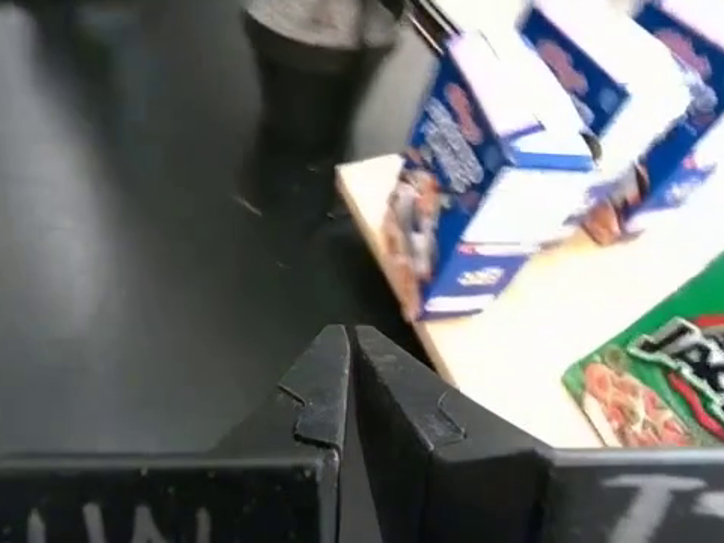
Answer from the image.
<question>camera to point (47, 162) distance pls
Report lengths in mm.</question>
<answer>337 mm</answer>
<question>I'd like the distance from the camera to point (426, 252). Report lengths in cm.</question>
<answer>24.8 cm</answer>
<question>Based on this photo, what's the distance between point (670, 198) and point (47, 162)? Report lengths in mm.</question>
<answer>407 mm</answer>
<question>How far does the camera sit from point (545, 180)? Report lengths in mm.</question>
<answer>185 mm</answer>
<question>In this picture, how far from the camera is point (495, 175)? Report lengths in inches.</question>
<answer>7.2 in</answer>
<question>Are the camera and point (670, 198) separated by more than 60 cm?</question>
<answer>nope</answer>
